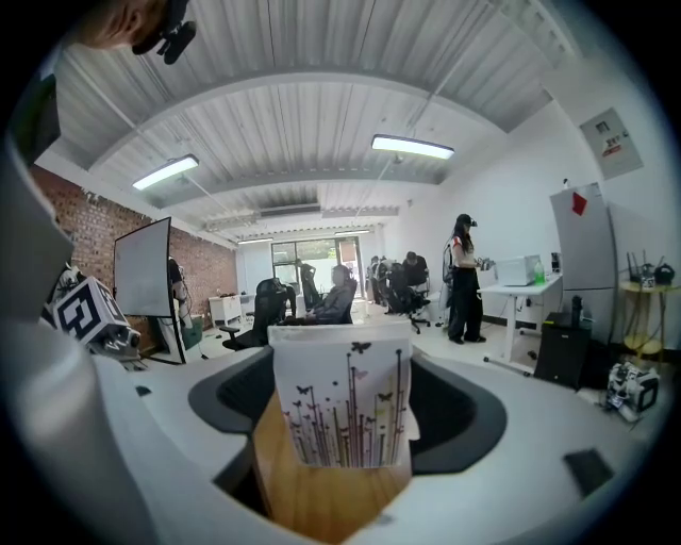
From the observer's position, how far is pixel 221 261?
4.495m

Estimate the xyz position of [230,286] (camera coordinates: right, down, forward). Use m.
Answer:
(-3.684, 0.517, 4.790)

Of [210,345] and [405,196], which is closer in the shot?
[210,345]

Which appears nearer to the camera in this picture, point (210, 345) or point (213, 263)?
point (210, 345)

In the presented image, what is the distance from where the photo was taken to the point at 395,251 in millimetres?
5010

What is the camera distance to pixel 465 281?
1.589m

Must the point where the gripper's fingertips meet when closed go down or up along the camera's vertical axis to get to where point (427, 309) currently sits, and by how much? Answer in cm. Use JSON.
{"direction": "down", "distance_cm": 65.3}

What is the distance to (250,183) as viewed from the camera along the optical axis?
7.803 feet

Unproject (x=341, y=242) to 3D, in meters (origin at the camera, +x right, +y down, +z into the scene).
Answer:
(0.034, -0.918, 4.959)

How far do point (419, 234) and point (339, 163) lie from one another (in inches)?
101.92

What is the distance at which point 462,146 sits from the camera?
6.115ft

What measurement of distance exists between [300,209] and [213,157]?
203.3 centimetres

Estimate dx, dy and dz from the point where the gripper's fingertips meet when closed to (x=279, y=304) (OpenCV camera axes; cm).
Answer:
(-65.2, 31.1, 156.0)

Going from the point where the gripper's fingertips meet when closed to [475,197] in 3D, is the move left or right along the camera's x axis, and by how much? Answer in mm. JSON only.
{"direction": "right", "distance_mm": 2253}

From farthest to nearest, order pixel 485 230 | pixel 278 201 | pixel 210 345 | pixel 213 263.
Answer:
1. pixel 213 263
2. pixel 278 201
3. pixel 210 345
4. pixel 485 230

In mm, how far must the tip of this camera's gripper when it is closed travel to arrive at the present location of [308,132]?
2514

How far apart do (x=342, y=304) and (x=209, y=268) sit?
435.4cm

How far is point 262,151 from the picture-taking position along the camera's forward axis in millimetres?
1893

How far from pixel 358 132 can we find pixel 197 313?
5039 millimetres

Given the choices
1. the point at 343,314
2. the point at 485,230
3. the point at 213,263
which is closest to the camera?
the point at 343,314

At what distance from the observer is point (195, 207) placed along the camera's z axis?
9.003 ft

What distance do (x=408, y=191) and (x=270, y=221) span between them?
345.7 cm

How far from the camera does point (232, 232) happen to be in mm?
4405

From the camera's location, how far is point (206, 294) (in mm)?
3669

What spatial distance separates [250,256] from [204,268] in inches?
55.58

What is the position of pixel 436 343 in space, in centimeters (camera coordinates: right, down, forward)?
(135.0, 100.2, 193.6)
